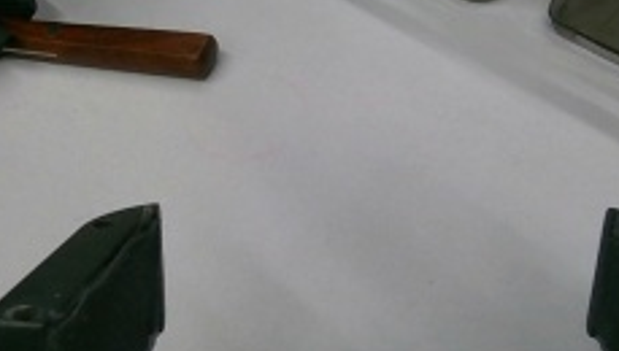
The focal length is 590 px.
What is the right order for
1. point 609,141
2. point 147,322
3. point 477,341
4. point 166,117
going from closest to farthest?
1. point 147,322
2. point 477,341
3. point 609,141
4. point 166,117

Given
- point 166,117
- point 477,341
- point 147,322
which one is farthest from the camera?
point 166,117

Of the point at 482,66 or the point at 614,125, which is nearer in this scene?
the point at 614,125

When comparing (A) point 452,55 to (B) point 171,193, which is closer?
(B) point 171,193

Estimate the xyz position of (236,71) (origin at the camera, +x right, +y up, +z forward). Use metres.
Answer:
(-0.025, 0.036, 0.206)

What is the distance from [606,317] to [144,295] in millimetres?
71

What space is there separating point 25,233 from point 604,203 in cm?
16.2

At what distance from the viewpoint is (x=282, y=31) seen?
0.22 m

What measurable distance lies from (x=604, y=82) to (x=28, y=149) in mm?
186

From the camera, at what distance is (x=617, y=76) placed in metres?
0.19

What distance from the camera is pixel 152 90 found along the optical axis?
0.669ft

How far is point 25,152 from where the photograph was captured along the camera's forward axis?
0.624ft

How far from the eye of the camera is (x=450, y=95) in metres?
0.19

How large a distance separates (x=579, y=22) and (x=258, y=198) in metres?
0.12

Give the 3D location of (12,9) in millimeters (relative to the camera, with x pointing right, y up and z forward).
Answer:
(-111, 62, 223)

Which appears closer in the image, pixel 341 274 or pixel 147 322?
pixel 147 322

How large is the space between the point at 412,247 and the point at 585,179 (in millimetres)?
54

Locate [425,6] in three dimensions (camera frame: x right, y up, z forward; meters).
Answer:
(0.043, 0.063, 0.220)

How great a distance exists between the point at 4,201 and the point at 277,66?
9.7cm

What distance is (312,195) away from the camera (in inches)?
6.61

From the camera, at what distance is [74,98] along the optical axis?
20.5cm

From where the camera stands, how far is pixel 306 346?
13.8cm

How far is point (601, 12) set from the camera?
0.19 metres
